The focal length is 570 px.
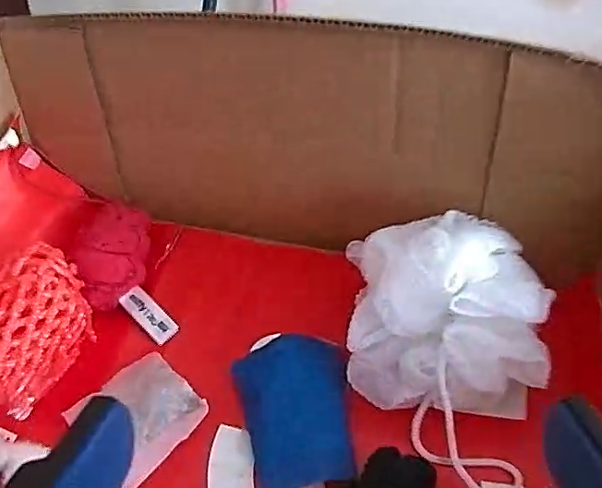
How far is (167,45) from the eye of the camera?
10.09 inches

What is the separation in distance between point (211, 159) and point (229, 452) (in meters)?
0.15

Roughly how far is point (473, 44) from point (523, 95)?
31 millimetres

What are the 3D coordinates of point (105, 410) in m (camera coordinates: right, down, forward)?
(-0.039, 0.032, 0.103)

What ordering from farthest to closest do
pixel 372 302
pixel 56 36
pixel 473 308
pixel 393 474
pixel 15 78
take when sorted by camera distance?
pixel 15 78
pixel 56 36
pixel 372 302
pixel 473 308
pixel 393 474

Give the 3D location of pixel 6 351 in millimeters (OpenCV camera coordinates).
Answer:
(-135, 48, 229)

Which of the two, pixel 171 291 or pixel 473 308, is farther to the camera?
pixel 171 291

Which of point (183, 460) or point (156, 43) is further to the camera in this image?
point (156, 43)

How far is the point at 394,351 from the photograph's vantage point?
23.1 cm

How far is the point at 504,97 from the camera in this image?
0.23 meters

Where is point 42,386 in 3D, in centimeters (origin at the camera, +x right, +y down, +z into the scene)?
(-12.4, 6.7, 24.5)

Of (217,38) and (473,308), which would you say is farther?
(217,38)

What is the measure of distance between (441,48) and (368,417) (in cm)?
16.4

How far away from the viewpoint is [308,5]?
113.9cm

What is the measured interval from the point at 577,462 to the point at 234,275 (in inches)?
9.37

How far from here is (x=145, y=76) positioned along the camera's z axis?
27.2 centimetres

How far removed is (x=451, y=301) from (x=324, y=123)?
10.4 centimetres

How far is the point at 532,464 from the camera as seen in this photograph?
0.22m

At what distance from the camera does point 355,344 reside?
236 millimetres

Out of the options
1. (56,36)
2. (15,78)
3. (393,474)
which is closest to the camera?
(393,474)

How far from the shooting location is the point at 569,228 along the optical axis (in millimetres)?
258

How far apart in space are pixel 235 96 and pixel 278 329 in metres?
0.12

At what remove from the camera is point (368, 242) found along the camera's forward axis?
0.24 m
